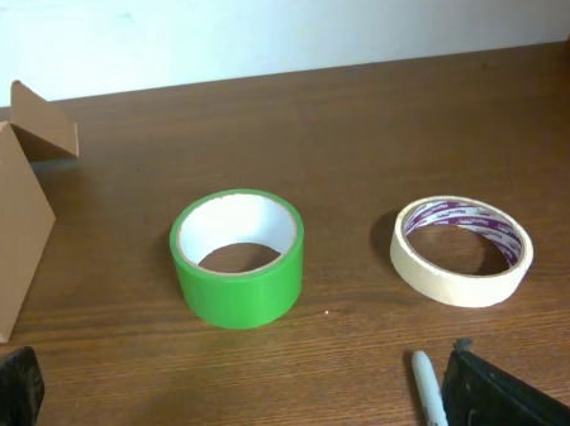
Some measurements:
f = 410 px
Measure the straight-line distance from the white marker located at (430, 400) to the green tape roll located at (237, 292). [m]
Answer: Roughly 0.123 metres in a straight line.
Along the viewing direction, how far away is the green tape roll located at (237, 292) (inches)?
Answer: 9.9 inches, roughly.
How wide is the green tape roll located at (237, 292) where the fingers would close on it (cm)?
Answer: The green tape roll located at (237, 292): about 8.2 centimetres.
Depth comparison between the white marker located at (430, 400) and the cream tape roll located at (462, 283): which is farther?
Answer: The cream tape roll.
